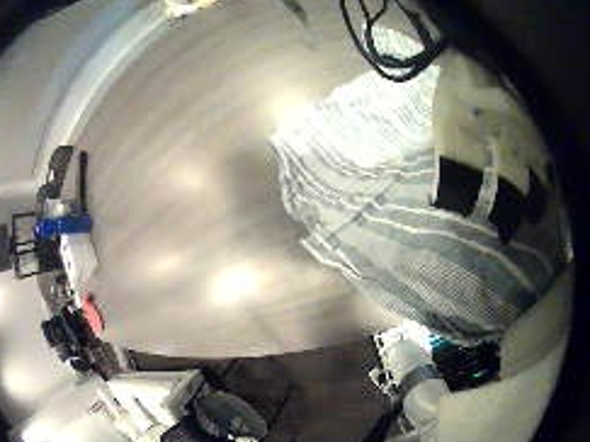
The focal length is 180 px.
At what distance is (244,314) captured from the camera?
0.335 m

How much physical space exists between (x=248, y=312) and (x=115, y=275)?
1.721 ft

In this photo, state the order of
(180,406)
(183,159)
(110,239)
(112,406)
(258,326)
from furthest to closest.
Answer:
1. (112,406)
2. (180,406)
3. (110,239)
4. (183,159)
5. (258,326)

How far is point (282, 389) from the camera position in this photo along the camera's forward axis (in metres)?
1.055

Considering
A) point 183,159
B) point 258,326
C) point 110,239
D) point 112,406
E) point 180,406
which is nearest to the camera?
point 258,326

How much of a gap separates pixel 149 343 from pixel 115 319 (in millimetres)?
227

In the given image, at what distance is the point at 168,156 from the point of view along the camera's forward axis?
1.257 feet

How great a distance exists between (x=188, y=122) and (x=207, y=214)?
24.3 cm

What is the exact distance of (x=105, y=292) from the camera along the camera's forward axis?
422 mm

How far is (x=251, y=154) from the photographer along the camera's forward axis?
13.77 inches

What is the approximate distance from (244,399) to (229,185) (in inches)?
72.99

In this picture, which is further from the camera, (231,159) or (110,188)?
(110,188)

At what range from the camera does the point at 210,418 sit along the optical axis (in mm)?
668

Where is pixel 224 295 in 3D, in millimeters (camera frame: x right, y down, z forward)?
(-148, 155, 344)

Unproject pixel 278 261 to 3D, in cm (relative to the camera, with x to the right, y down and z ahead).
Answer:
(-3.0, 7.3, 33.1)

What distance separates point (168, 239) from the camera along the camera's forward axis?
1.221ft

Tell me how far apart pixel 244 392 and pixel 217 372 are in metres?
0.332

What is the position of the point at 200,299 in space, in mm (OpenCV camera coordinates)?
(-216, 176, 352)

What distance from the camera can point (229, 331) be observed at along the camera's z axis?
33.7 cm

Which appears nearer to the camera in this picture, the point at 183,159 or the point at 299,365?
the point at 183,159

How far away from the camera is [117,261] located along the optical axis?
16.05 inches

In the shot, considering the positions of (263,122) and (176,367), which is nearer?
(263,122)

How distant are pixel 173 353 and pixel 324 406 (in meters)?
1.440
